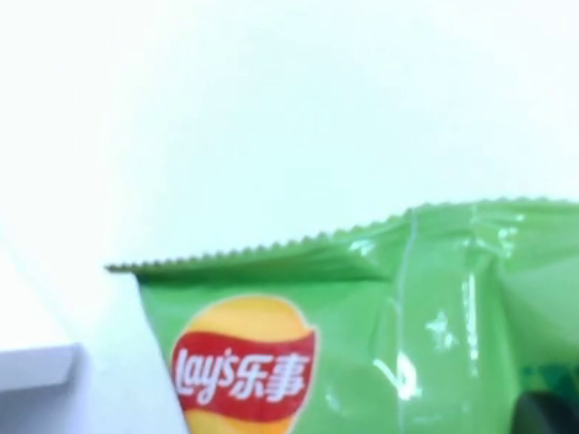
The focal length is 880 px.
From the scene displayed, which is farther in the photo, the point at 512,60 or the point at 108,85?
the point at 108,85

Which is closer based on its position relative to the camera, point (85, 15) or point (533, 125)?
point (533, 125)

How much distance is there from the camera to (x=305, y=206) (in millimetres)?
461

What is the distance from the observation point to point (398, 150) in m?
0.416

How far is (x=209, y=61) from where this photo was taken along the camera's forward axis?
0.515m

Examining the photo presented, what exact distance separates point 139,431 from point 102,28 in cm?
27.3

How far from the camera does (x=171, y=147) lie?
545 millimetres

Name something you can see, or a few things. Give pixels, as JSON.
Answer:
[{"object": "bag", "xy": [384, 348]}]

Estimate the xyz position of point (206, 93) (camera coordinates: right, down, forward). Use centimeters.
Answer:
(-4.9, -7.3, 51.8)

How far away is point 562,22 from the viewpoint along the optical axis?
1.170 feet

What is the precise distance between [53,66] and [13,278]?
0.173 metres

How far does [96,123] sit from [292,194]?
0.197 m

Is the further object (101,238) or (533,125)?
(101,238)

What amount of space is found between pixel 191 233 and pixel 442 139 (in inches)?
7.51

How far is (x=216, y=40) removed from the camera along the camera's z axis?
1.673ft

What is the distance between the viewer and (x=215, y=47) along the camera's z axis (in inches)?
20.13

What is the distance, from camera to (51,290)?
25.75 inches

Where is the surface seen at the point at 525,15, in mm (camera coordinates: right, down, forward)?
(95, -82, 367)
